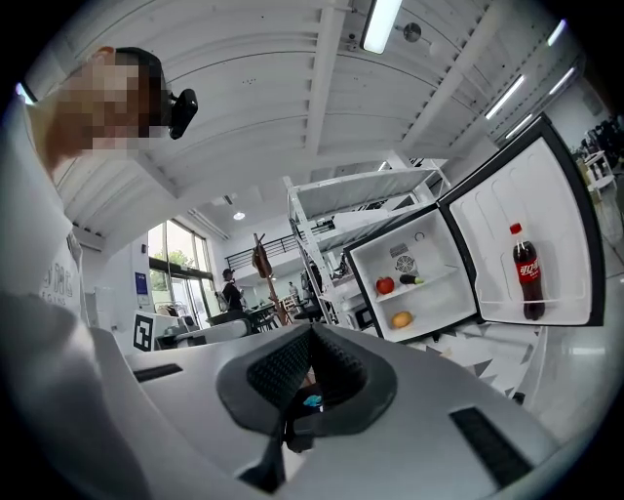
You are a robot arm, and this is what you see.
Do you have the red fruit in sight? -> yes
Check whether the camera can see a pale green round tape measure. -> no
